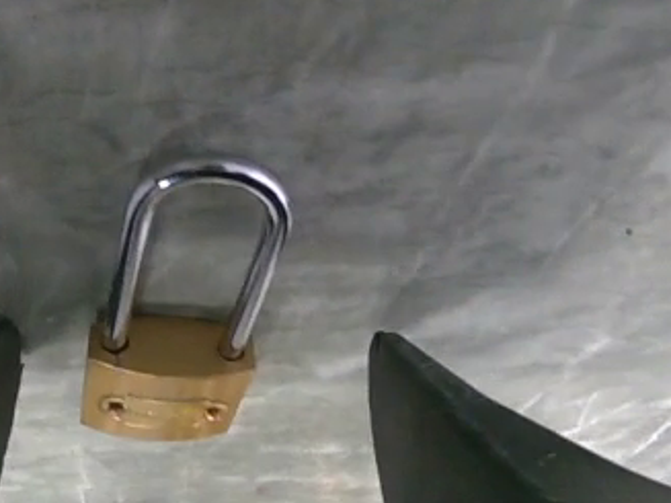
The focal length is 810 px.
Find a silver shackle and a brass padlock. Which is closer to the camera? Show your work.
Silver shackle: pixel (239, 173), depth ~ 11.9 cm
Brass padlock: pixel (167, 376), depth ~ 14.3 cm
Compare the depths: 11.9 < 14.3
Answer: silver shackle
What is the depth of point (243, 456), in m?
0.198
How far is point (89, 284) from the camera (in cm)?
13.9
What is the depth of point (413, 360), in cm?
12.4
